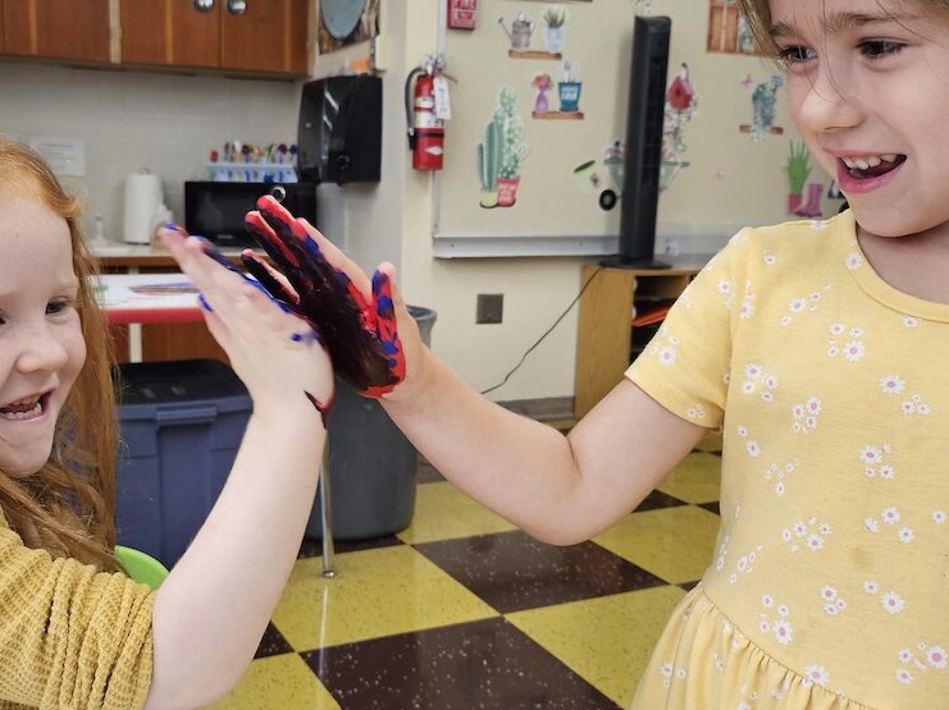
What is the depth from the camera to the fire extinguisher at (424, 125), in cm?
343.9
